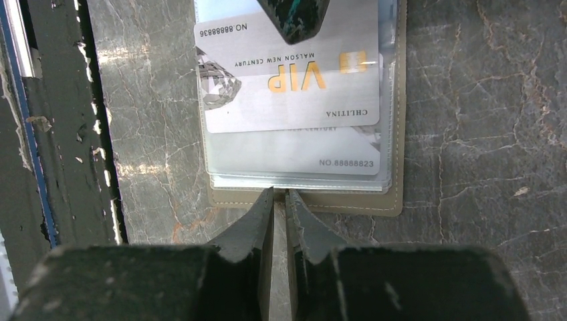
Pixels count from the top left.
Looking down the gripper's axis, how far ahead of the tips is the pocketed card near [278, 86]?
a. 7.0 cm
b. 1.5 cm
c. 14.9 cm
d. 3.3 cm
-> d.
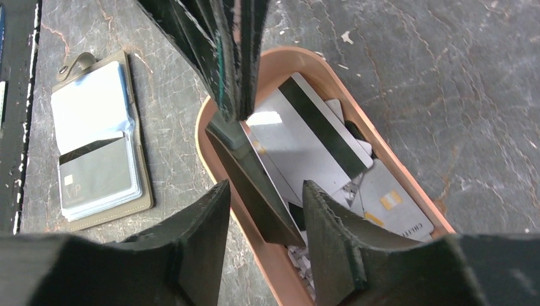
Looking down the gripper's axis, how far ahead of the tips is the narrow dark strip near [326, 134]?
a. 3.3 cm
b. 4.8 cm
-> b.
